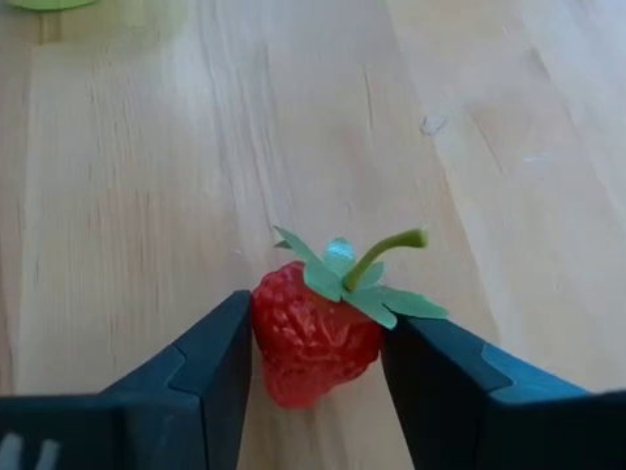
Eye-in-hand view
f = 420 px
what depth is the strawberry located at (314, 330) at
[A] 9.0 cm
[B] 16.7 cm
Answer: [A] 9.0 cm
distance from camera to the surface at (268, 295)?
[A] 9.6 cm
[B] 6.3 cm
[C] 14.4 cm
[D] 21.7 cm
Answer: [A] 9.6 cm
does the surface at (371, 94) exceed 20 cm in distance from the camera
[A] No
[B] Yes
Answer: [A] No
